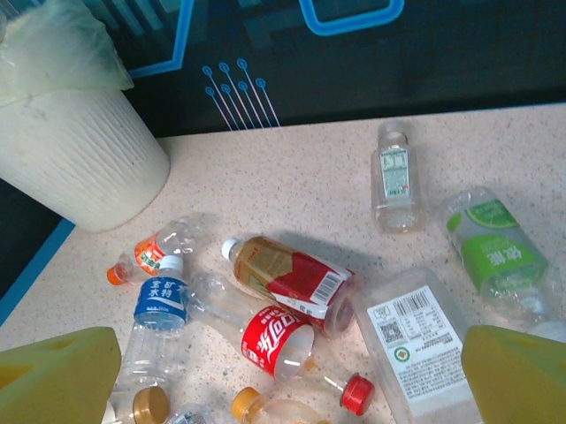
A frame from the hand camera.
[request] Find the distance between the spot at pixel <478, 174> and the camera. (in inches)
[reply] It's about 16.8 in away.
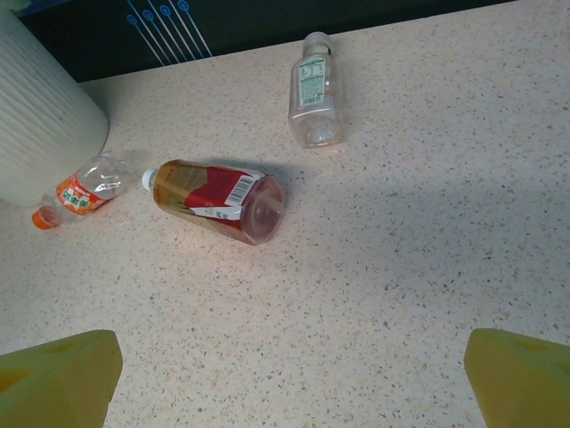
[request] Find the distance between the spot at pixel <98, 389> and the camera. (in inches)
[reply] It's about 3.3 in away.
